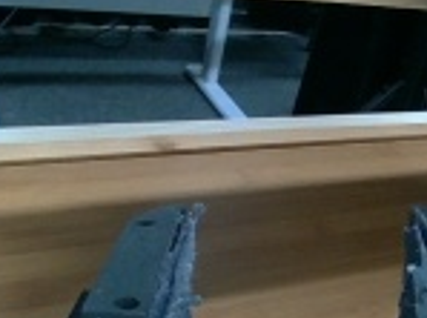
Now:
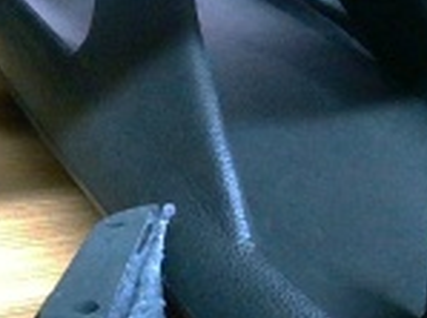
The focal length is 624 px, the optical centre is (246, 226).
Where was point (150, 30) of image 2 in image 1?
out of view
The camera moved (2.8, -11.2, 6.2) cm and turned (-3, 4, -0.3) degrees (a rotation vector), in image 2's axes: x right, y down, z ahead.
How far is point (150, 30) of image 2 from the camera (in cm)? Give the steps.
In image 1: out of view, so can't triangulate
Depth by eye: about 13.3 cm
